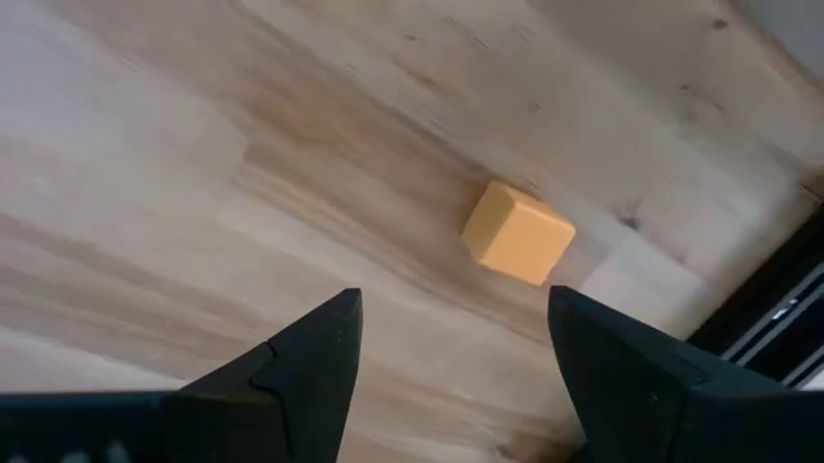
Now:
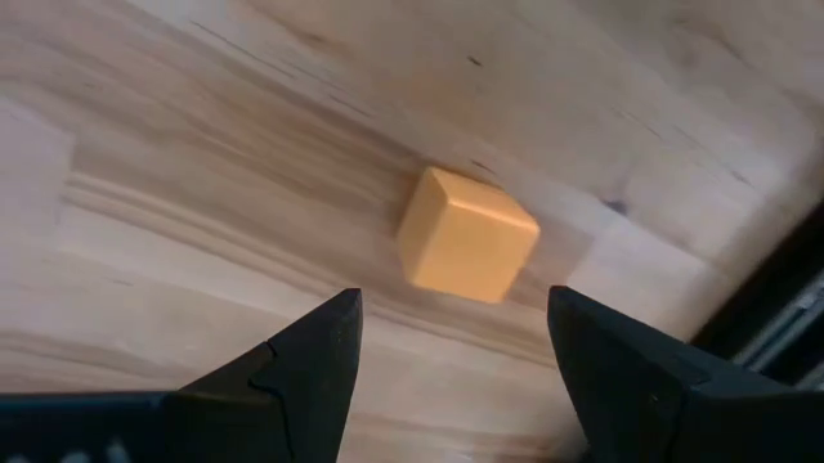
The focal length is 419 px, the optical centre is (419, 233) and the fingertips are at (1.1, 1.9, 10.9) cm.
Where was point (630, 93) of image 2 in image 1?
[647, 137]
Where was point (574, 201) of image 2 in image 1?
[598, 216]
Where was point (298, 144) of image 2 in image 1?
[403, 156]
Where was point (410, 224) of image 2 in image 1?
[473, 222]
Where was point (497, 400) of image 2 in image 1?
[521, 381]
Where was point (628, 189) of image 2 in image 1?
[640, 210]
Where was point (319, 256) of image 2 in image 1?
[402, 242]
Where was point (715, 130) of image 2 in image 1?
[710, 171]
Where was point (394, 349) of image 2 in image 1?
[444, 324]
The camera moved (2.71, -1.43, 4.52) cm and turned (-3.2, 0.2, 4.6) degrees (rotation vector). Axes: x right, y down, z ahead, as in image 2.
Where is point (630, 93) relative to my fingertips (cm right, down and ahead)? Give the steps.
Match in image 1: (647, 137)
Lens distortion: small
Without the rotation = (647, 137) rotated by (3.2, -0.2, -4.6) degrees = (639, 94)
Shift in x = 639 - 630 = 9 px, too small to triangulate
Depth: about 14.4 cm
Right of the camera = (x - centre x) * depth / focal length = (630 - 419) * 14.4 / 419 = 7.3 cm
Down from the camera = (y - centre y) * depth / focal length = (93 - 233) * 14.4 / 419 = -4.8 cm
Offset = (right, down, depth) - fingertips = (7.3, -4.8, 14.4) - (1.1, 1.9, 10.9) = (6.2, -6.7, 3.5) cm
Between the fingers? no
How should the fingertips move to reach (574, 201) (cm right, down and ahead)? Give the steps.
Match in image 1: (598, 216)
Lens distortion: small
Without the rotation = (598, 216) rotated by (3.2, -0.2, -4.6) degrees = (594, 178)
Shift in y = 178 - 201 = -23 px
Pixels from centre = 178 - 233 = -55 px
Depth = (focal length * move down - pixels from centre * move ahead) / shift = (419 * (-1.43) - (-55) * 4.52) / (-23) = (-599.17 - (-248.6)) / (-23) = -350.57 / (-23) = 15.2 cm
Right of the camera = (x - centre x) * depth / focal length = (574 - 419) * 15.2 / 419 = 5.6 cm
Down from the camera = (y - centre y) * depth / focal length = (201 - 233) * 15.2 / 419 = -1.2 cm
Offset = (right, down, depth) - fingertips = (5.6, -1.2, 15.2) - (1.1, 1.9, 10.9) = (4.5, -3.1, 4.3) cm
Between the fingers? no
